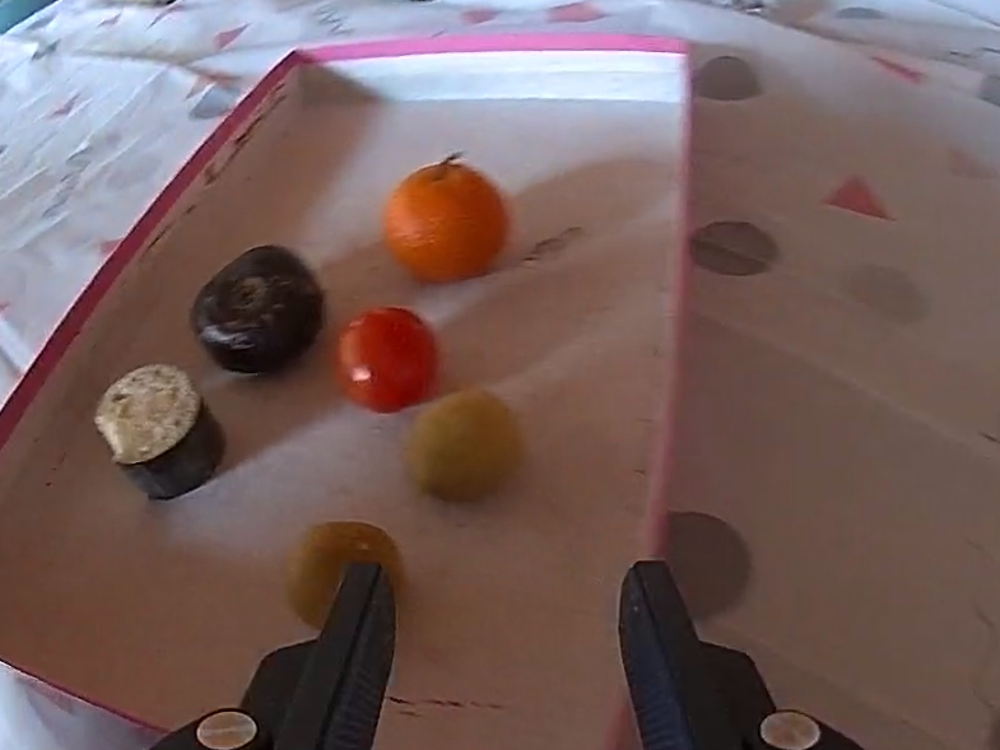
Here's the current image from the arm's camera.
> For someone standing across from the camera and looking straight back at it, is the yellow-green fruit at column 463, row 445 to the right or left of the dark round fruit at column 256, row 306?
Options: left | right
left
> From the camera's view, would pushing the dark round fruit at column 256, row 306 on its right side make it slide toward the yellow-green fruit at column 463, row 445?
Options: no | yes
no
